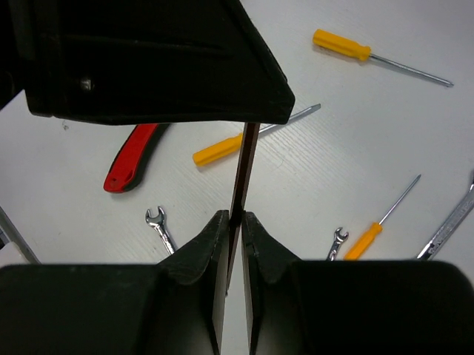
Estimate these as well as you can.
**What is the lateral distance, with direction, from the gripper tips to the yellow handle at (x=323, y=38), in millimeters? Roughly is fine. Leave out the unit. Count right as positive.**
101

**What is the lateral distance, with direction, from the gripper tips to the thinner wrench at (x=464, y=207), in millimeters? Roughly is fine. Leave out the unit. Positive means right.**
229

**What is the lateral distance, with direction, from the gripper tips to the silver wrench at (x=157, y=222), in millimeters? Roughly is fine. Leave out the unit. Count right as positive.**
-91

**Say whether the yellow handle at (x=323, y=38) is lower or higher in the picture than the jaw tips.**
higher

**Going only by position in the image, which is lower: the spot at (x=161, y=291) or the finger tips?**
the spot at (x=161, y=291)

